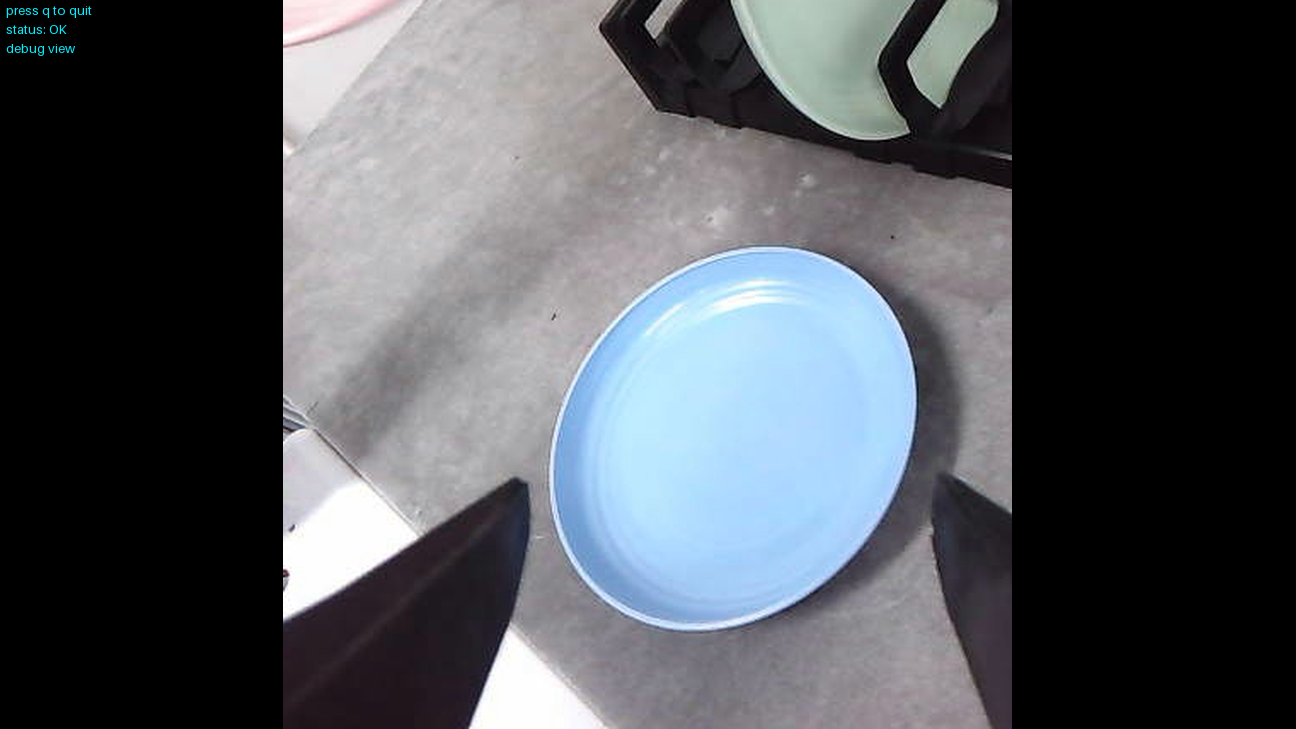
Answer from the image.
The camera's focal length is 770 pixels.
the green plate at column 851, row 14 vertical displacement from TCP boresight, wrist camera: Up 7.4 cm.
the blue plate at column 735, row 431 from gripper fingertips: 27.1 cm.
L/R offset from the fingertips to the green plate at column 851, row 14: Right 6.5 cm.
